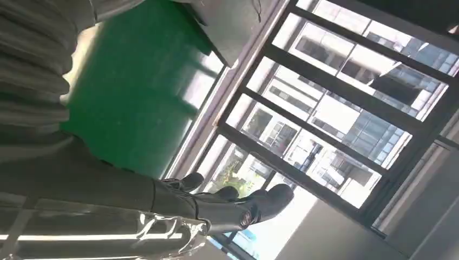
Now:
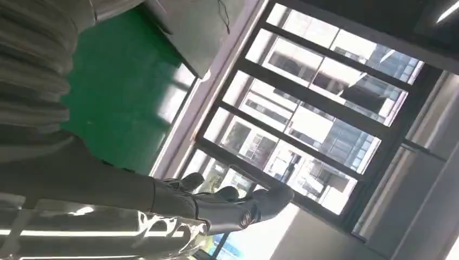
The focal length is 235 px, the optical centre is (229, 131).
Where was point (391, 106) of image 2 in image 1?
[426, 99]
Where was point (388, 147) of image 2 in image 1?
[419, 142]
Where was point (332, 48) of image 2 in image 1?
[365, 34]
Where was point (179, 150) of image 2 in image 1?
[201, 134]
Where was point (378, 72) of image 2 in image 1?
[414, 62]
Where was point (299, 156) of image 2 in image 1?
[321, 146]
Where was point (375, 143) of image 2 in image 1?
[405, 138]
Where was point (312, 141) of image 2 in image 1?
[335, 131]
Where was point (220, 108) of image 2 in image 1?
[243, 94]
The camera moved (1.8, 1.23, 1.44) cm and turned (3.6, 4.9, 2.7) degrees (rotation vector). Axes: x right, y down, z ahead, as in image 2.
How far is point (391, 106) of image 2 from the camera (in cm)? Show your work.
In image 1: (426, 99)
Lens distortion: small
With the camera's turn undone = (426, 99) rotated by (-3.6, -4.9, -2.7) degrees = (392, 107)
Parallax in x = 392 − 391 = 1 px, too small to triangulate
Depth by eye ≈ 264.9 cm
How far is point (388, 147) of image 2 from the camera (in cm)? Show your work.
In image 1: (419, 142)
Lens distortion: small
With the camera's turn undone = (419, 142) rotated by (-3.6, -4.9, -2.7) degrees = (389, 148)
Parallax in x = 389 − 388 = 1 px, too small to triangulate
Depth by eye ≈ 255.9 cm
